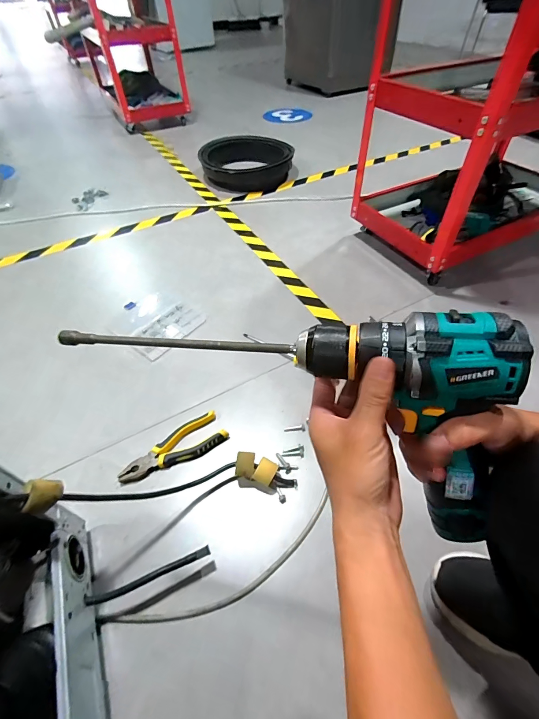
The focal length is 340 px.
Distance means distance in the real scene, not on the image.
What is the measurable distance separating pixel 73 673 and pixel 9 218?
1.359 meters

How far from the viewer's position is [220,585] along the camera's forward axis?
512mm

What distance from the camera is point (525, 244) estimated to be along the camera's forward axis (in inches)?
38.50

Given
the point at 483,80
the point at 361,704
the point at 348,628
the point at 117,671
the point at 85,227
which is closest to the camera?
the point at 361,704

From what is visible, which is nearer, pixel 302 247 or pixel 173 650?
pixel 173 650

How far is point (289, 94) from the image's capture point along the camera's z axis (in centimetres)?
220.9

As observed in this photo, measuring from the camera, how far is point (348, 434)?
0.241 m

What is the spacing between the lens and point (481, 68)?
0.879 meters

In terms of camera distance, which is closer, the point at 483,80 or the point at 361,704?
the point at 361,704

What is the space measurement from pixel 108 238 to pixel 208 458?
88.1cm

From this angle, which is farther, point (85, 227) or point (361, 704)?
point (85, 227)

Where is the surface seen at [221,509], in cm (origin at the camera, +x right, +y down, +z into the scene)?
(-7.7, 24.5, 58.1)

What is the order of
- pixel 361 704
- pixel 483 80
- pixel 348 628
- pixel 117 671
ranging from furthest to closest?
pixel 483 80, pixel 117 671, pixel 348 628, pixel 361 704

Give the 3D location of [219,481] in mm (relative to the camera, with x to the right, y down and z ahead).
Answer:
(-84, 209, 610)

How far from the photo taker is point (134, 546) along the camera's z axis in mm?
551

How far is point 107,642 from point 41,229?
120.3 cm

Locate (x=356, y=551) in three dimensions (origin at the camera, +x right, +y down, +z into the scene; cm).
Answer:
(5.6, 12.1, 22.1)

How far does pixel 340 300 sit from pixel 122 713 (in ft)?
2.715

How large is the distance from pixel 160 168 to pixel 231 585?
1.572 m

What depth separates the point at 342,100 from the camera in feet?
6.966

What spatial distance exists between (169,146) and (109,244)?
92.3cm

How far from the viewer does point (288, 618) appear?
0.481 metres

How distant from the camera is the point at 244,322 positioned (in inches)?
34.11
